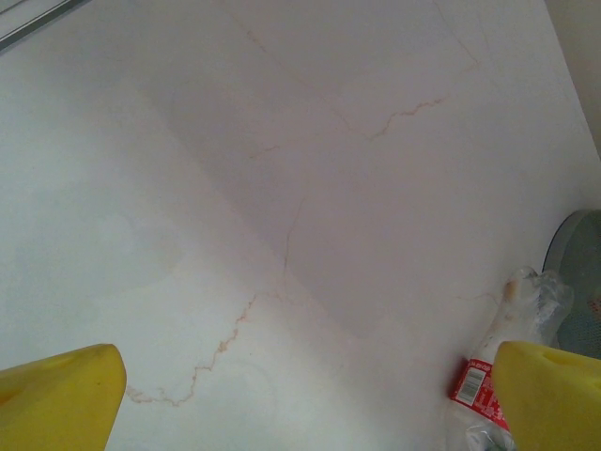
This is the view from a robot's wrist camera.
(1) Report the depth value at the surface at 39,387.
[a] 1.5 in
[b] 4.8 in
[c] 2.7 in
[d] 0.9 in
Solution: c
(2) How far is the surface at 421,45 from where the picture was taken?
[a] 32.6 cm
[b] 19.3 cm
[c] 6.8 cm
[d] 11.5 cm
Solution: a
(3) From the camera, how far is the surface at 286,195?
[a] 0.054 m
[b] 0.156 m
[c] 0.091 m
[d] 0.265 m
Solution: d
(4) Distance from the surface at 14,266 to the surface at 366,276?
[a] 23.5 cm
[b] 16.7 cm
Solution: a
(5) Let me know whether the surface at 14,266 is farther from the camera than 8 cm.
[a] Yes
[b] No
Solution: a
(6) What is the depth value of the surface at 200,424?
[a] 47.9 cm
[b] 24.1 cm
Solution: b
